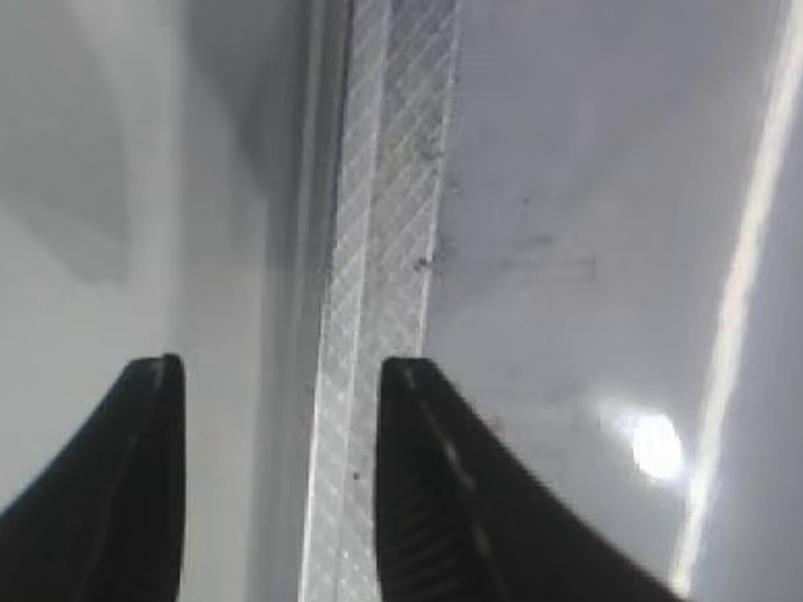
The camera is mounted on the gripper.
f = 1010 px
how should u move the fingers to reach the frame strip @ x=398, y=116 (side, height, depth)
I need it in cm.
right 1.4 centimetres; up 3.5 centimetres; forward 2.4 centimetres

